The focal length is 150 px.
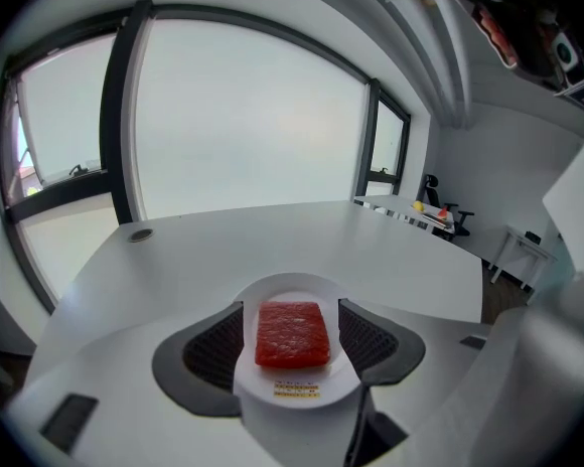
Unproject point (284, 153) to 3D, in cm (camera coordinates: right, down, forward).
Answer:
(-4.7, -48.5, 85.2)

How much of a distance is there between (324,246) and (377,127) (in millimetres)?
1518

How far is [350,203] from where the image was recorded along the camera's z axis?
65.8cm

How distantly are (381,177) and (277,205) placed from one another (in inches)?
56.97

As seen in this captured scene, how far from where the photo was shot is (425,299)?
186 millimetres

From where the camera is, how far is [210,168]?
673 mm

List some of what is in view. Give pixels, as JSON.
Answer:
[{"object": "small yellow label", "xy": [297, 388]}, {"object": "round white plate", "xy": [327, 377]}]

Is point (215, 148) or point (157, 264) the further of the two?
point (215, 148)

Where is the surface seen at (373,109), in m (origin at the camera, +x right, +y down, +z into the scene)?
(0.692, -1.062, 0.977)

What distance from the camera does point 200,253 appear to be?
248 millimetres

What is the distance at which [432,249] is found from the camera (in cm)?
33.2

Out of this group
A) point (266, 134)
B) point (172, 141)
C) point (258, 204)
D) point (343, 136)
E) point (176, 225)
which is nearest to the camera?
point (176, 225)

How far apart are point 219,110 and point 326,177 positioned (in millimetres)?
842

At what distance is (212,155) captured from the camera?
653 millimetres

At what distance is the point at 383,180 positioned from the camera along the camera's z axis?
4.869 ft

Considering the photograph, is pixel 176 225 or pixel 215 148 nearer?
pixel 176 225

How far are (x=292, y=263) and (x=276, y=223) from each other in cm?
16.0

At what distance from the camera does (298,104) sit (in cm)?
75.1
